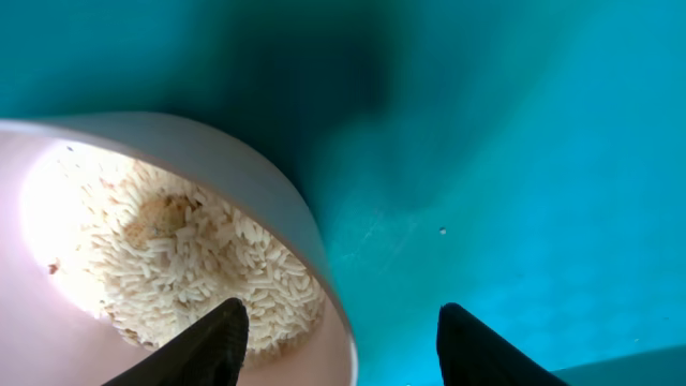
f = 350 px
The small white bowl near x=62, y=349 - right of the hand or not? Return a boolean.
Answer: false
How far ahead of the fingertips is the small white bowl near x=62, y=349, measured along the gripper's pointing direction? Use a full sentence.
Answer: Looking down the gripper's axis, the fingertips are behind the small white bowl near x=62, y=349 by 1.4 centimeters.
